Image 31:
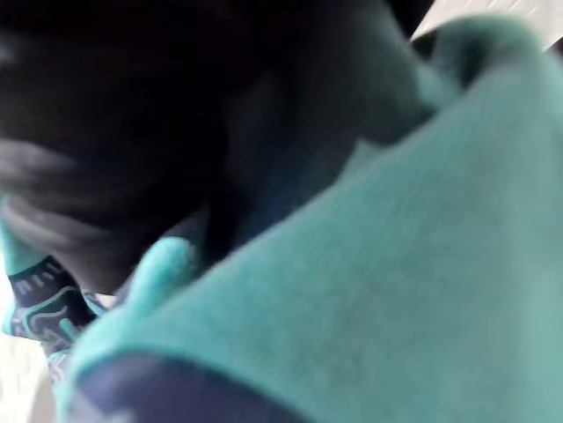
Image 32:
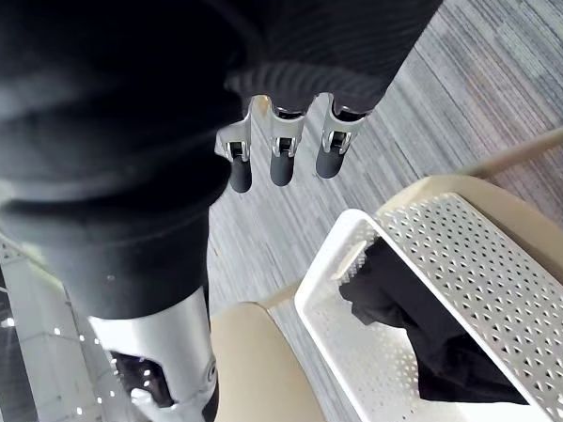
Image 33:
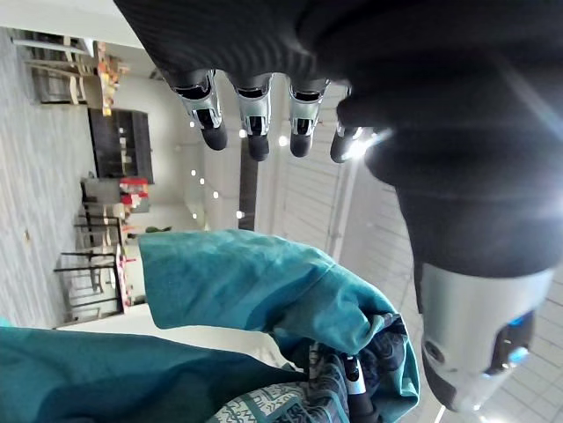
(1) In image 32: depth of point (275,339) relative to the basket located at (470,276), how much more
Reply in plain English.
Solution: The difference in camera distance, point (275,339) minus the basket located at (470,276), is 286 mm.
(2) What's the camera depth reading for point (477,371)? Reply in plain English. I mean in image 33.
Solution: The distance between the lens and point (477,371) is 81 mm.
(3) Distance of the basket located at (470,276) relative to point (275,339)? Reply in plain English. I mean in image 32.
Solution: Between point (275,339) and the basket located at (470,276), the distance is 399 mm.
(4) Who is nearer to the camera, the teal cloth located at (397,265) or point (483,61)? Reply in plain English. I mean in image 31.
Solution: Measured from the camera, the closer of the teal cloth located at (397,265) and point (483,61) is the teal cloth located at (397,265).
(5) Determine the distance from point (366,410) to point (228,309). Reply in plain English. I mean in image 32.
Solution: Point (228,309) lies at a distance from point (366,410) of about 303 mm.
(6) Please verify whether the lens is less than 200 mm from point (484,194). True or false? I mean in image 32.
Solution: false
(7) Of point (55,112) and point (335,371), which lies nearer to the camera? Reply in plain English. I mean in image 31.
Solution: Between point (55,112) and point (335,371), the one more in the foreground is point (335,371).
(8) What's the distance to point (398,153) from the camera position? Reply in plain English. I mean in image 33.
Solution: Measured from the camera, point (398,153) is 61 mm away.
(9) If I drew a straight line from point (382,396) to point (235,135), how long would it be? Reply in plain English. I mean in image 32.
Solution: Measured point to point, point (382,396) and point (235,135) are 449 mm apart.
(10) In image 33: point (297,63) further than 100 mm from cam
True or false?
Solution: false
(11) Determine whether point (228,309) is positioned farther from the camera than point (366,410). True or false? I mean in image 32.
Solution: true
